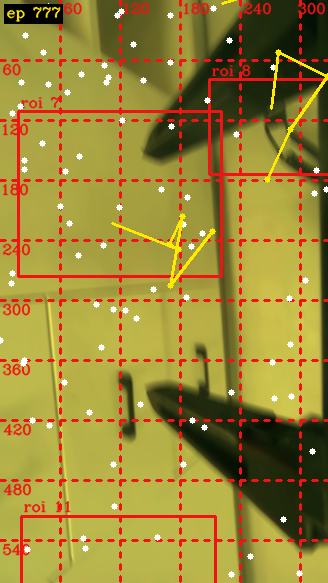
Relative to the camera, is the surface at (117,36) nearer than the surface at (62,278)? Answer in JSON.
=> {"value": false}
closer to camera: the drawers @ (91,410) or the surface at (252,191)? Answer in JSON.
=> {"value": "drawers @ (91,410)"}
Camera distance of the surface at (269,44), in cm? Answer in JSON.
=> {"value_cm": 7}
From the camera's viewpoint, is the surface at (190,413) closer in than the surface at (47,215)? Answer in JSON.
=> {"value": true}
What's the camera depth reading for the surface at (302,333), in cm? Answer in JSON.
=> {"value_cm": 68}
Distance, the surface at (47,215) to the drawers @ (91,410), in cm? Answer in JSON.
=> {"value_cm": 28}
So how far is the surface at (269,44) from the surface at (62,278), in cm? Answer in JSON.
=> {"value_cm": 39}
